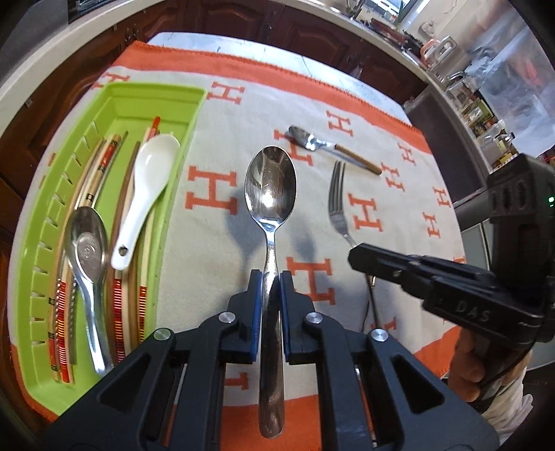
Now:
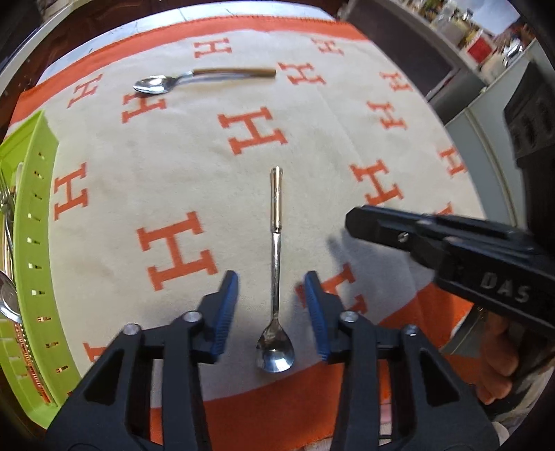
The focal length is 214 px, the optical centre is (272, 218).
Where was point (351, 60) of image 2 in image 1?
[419, 172]
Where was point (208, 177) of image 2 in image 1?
[339, 238]
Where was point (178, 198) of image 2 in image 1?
[320, 246]
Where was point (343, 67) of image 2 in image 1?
[414, 178]
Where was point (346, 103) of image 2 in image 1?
[412, 211]
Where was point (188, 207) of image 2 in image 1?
[325, 254]
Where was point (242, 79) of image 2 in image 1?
[361, 168]
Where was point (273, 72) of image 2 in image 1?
[379, 171]
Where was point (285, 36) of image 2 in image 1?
[383, 135]
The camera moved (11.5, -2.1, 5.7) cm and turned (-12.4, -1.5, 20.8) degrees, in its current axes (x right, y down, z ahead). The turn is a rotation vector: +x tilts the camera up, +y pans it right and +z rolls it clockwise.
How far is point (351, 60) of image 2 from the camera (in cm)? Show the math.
Same point in image 1: (419, 172)
Lens distortion: too large to triangulate
Depth ~ 23.7 cm
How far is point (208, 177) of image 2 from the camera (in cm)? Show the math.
Same point in image 1: (339, 238)
Lens distortion: small
Corrected for the turn = (339, 238) rotated by (12.4, 1.5, -20.8) degrees = (341, 166)
Shift in x = 341 - 208 = 133 px
Pixels from centre = 341 - 272 = 69 px
Depth = (focal length * move right - pixels from centre * move ahead) / shift = (214 * 11.5 - 69 * 5.7) / 133 = (2461 - 393.3) / 133 = 2067.7 / 133 = 15.5 cm
